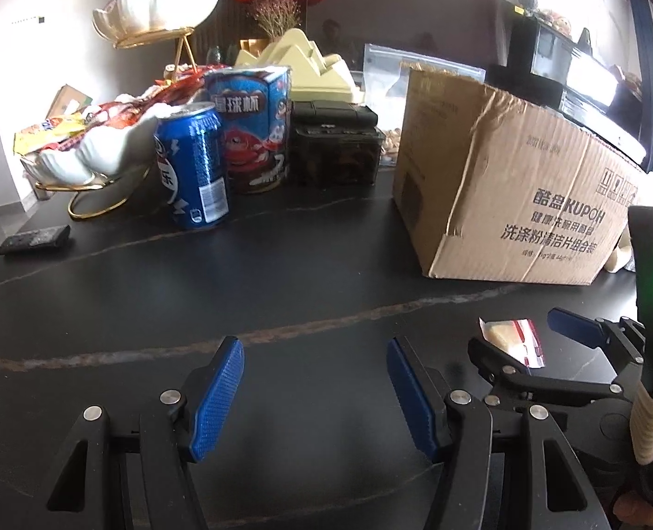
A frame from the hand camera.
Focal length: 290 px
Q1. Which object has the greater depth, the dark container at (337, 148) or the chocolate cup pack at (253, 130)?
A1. dark container

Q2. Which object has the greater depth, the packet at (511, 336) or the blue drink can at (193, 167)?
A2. blue drink can

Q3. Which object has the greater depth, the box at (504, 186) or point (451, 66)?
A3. point (451, 66)

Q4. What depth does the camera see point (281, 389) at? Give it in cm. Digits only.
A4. 15.3

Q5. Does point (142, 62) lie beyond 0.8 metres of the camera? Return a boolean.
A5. true

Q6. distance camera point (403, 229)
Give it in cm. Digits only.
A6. 27.9

